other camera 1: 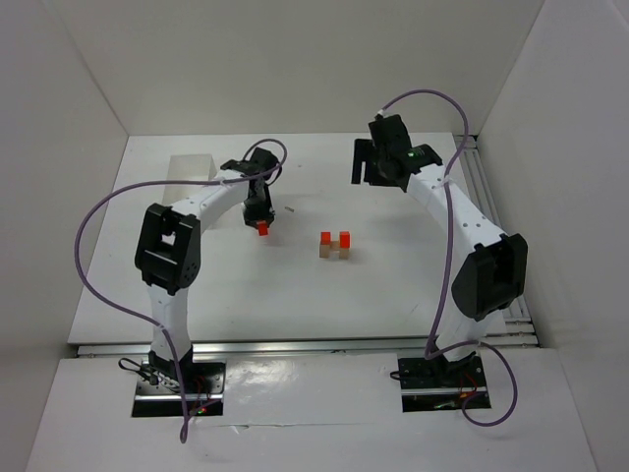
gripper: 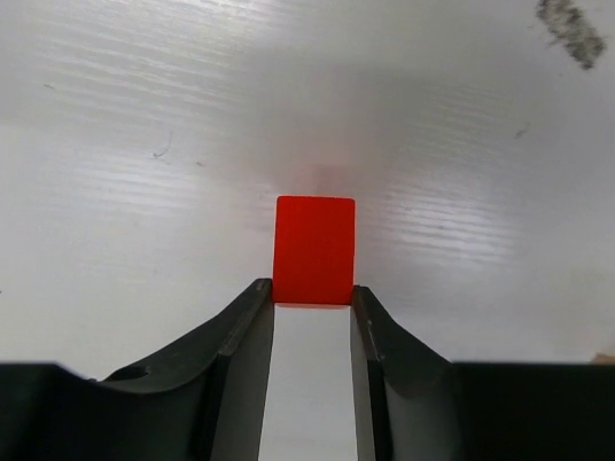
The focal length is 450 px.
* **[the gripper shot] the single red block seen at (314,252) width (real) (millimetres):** 25
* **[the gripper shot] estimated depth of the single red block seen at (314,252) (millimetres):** 139
